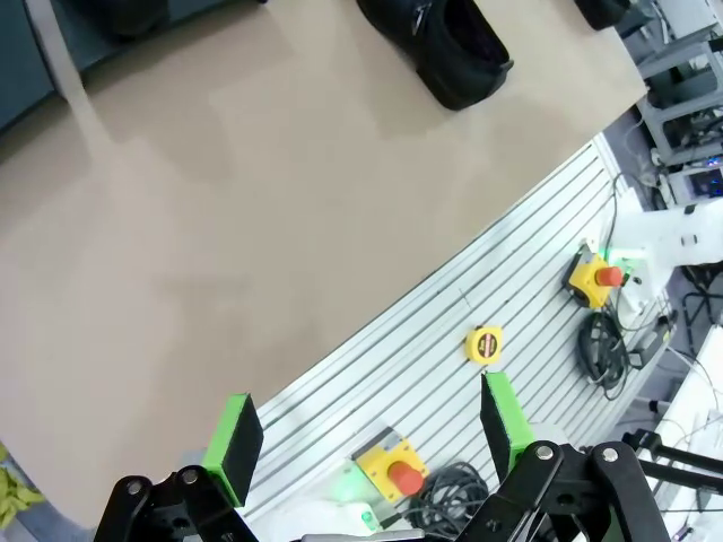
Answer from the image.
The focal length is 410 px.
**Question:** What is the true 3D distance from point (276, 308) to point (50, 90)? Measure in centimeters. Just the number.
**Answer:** 30.9

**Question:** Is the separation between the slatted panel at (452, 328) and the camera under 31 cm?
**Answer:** No

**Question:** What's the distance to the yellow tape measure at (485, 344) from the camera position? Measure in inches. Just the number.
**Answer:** 24.5

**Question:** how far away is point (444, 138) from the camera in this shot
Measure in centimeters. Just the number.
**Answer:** 46.9

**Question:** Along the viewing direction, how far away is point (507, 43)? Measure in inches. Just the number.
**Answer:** 20.3

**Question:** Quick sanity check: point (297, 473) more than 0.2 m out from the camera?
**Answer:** Yes

